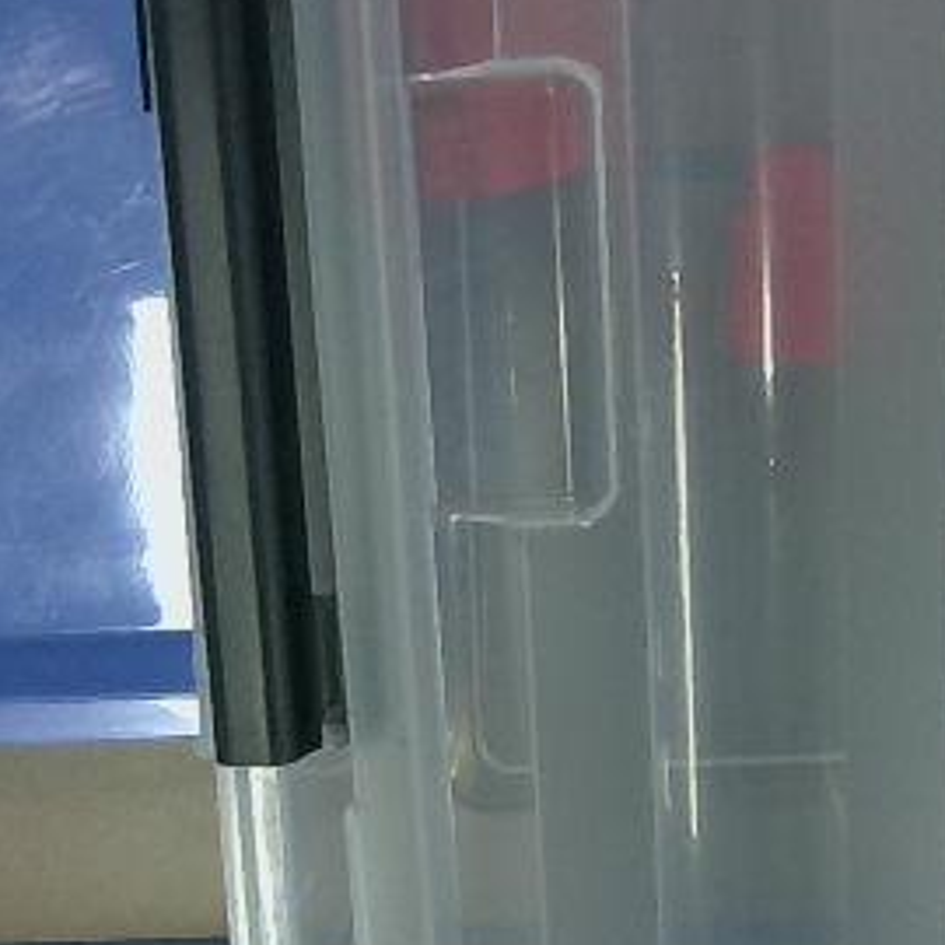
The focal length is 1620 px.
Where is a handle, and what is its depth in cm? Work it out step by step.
Location: (229, 257)
Opposite edges: (173, 267), (305, 258)
Apparent size = √((305 - 173)² + (267 - 258)²) = 132 px
Physical size ≈ 2.4 cm
Depth = focal length · physical size / apparent size = 1620 · 2.4 / 132 = 29.5 cm
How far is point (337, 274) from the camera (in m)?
0.293
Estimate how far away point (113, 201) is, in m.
0.459
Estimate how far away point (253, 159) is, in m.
0.289
